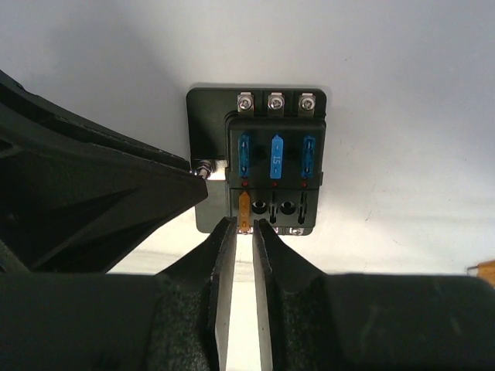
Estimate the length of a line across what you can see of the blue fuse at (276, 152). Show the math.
True span ≈ 2.3 cm
Edges: (275, 179), (278, 135)
Span in the image = √((278 - 275)² + (179 - 135)²) = 44 px
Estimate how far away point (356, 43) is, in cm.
14.3
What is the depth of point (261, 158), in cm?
15.5
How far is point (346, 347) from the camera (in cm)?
2.9
